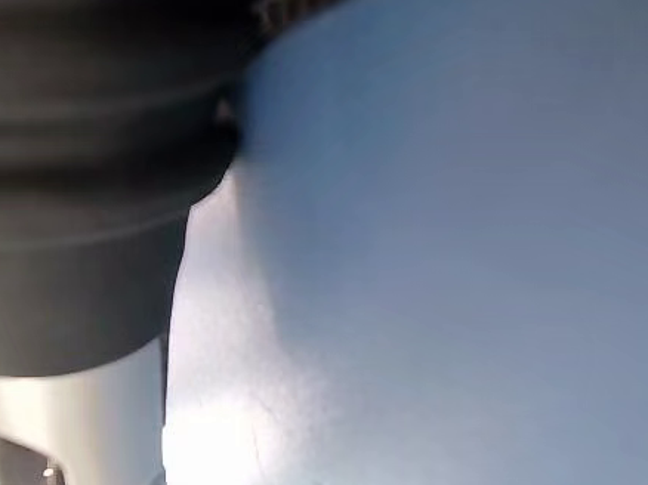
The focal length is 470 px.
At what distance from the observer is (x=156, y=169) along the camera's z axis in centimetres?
7.3

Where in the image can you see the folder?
(505, 296)

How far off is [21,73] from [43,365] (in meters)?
0.04

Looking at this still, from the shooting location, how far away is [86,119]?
0.06 m

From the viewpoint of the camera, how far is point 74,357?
0.237ft

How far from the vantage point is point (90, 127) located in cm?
6.4

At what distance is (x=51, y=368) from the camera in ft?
0.23

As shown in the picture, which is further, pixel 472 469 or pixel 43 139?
pixel 472 469

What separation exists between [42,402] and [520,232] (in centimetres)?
9.0

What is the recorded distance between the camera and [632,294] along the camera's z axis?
8.2 cm

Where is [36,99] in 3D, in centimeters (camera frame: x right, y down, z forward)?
(-3.7, -1.9, 5.9)

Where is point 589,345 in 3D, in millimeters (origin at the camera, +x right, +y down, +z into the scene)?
(45, 18, 85)

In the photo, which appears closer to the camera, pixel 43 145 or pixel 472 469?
pixel 43 145

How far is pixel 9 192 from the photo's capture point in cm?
6.3

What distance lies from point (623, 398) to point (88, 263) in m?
0.09

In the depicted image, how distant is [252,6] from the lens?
3.07 inches
